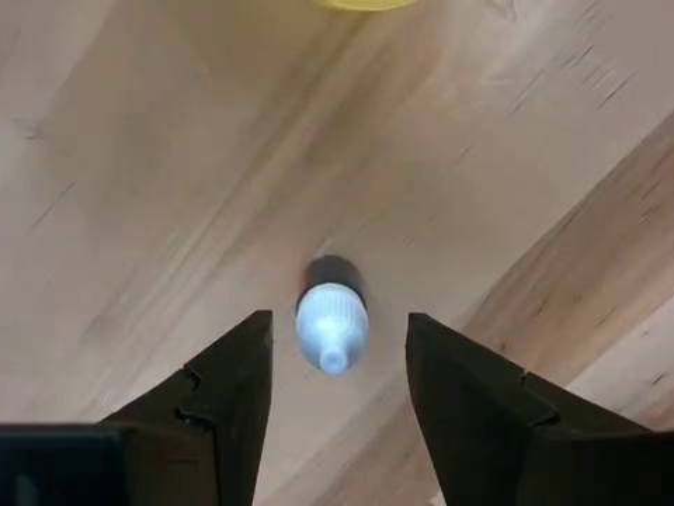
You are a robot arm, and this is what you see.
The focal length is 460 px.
Input: For this image, determine the depth of the small white-capped bottle seen at column 332, row 323.
1) 0.102 meters
2) 0.053 meters
3) 0.197 meters
Output: 1
Input: farther from camera: the surface at column 369, row 301 or the surface at column 504, row 487?
1) the surface at column 504, row 487
2) the surface at column 369, row 301
Output: 2
Input: What depth would a depth sensor at the camera report for the surface at column 527, row 158?
1) 0.422 meters
2) 0.129 meters
3) 0.284 meters
4) 0.192 meters
Output: 2
Input: Give me the range from the camera to the surface at column 580, row 255.
1) 0.137 meters
2) 0.065 meters
3) 0.292 meters
Output: 1
Input: What's the depth to the surface at column 211, row 325?
1) 0.139 meters
2) 0.203 meters
Output: 1
Input: Work out how far the small white-capped bottle seen at column 332, row 323 is from the surface at column 504, row 487.
1) 0.016 meters
2) 0.081 meters
3) 0.047 meters
4) 0.027 meters
Output: 3
Input: Depth reading at the surface at column 136, row 335?
1) 0.249 meters
2) 0.139 meters
3) 0.445 meters
4) 0.078 meters
Output: 2
